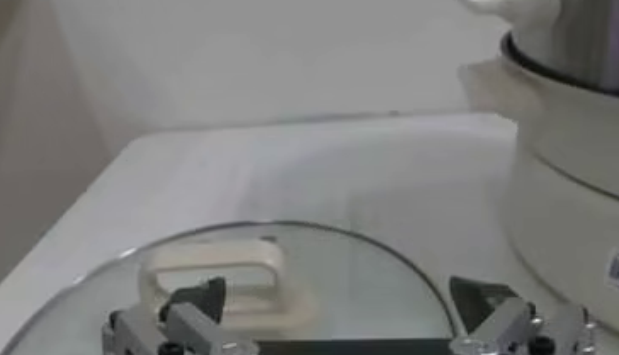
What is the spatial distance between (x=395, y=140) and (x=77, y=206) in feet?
1.115

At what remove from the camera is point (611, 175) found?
11.44 inches

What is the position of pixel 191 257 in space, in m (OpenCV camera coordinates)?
(-0.067, 0.045, 0.317)

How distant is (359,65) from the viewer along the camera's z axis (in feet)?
2.190

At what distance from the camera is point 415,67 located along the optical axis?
0.664m

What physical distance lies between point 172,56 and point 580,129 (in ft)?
1.652

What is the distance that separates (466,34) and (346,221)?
30.3 cm

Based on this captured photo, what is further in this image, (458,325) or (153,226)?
(153,226)

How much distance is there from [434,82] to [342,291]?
367 mm

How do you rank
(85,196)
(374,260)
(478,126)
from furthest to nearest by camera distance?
1. (478,126)
2. (85,196)
3. (374,260)

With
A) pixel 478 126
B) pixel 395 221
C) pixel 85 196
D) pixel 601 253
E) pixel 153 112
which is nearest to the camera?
pixel 601 253

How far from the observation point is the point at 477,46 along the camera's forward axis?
0.650m

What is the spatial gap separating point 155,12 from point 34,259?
325 mm

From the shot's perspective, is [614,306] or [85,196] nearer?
[614,306]

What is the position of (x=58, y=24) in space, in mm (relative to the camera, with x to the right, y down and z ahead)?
(-302, -184, 663)

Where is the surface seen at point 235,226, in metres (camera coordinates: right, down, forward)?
(-0.062, 0.041, 0.472)

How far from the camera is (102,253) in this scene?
1.519 feet

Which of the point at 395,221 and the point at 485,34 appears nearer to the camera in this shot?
the point at 395,221

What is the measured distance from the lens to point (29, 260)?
1.531ft

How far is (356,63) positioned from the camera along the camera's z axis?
2.187 feet

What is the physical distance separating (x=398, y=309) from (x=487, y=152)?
0.888 feet

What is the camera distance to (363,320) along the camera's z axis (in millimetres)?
361

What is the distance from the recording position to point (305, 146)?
24.73 inches
